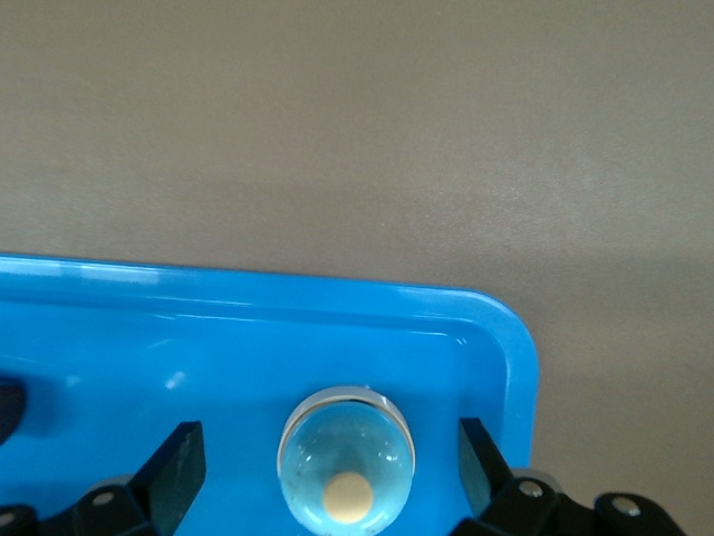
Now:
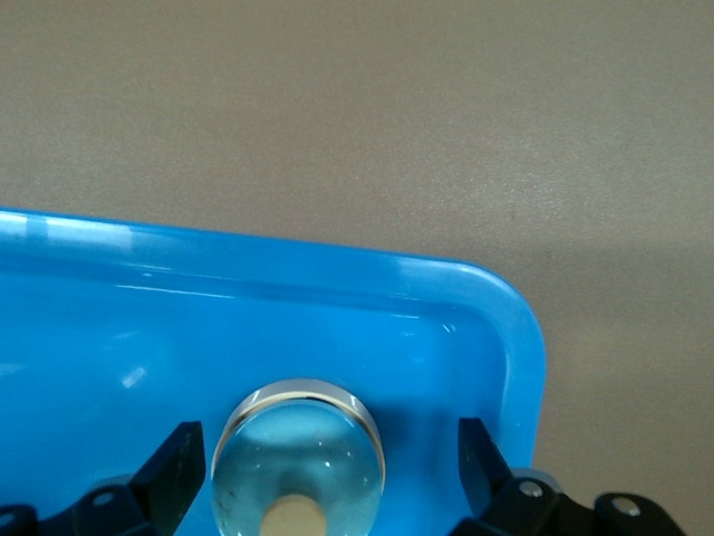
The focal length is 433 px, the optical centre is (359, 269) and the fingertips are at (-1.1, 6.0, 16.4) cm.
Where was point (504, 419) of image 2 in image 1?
[507, 411]
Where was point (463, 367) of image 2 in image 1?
[472, 371]
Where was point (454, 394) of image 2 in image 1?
[465, 391]
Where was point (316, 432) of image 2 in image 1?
[360, 426]
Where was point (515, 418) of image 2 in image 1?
[517, 410]
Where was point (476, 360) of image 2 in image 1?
[483, 365]
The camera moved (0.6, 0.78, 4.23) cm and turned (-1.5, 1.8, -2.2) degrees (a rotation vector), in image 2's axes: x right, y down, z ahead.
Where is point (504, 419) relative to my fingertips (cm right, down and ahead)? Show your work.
Same point in image 1: (507, 411)
Lens distortion: small
Corrected for the turn = (507, 411) rotated by (1.5, -1.8, 2.2) degrees = (486, 402)
Parallax in x = 486 − 504 = -18 px
Pixels from centre = 486 − 359 = 127 px
Depth = (focal length × move right − pixels from centre × move ahead) / parallax = (433 × 0.6 − 127 × 4.23) / (-18) = (259.8 − 537.21) / (-18) = -277.41 / (-18) = 15.4 cm
Right of the camera = (x − centre x) × depth / focal length = (504 − 359) × 15.4 / 433 = 5.2 cm
Down from the camera = (y − centre y) × depth / focal length = (419 − 269) × 15.4 / 433 = 5.3 cm
From the fingertips = (right, down, depth) − fingertips = (5.2, 5.3, 15.4) − (-1.1, 6.0, 16.4) = (6.3, -0.7, -1.0) cm
Between the fingers? no
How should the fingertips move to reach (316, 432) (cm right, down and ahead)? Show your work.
Same point in image 1: (360, 426)
Lens distortion: small
Corrected for the turn = (360, 426) rotated by (1.5, -1.8, 2.2) degrees = (341, 413)
Parallax in x = 341 − 316 = 25 px
Pixels from centre = 341 − 359 = -18 px
Depth = (focal length × move right − pixels from centre × move ahead) / parallax = (433 × 0.6 − (-18) × 4.23) / 25 = (259.8 − (-76.14)) / 25 = 335.94 / 25 = 13.4 cm
Right of the camera = (x − centre x) × depth / focal length = (316 − 359) × 13.4 / 433 = -1.3 cm
Down from the camera = (y − centre y) × depth / focal length = (432 − 269) × 13.4 / 433 = 5.0 cm
From the fingertips = (right, down, depth) − fingertips = (-1.3, 5.0, 13.4) − (-1.1, 6.0, 16.4) = (-0.2, -1.0, -3.0) cm
Between the fingers? maybe
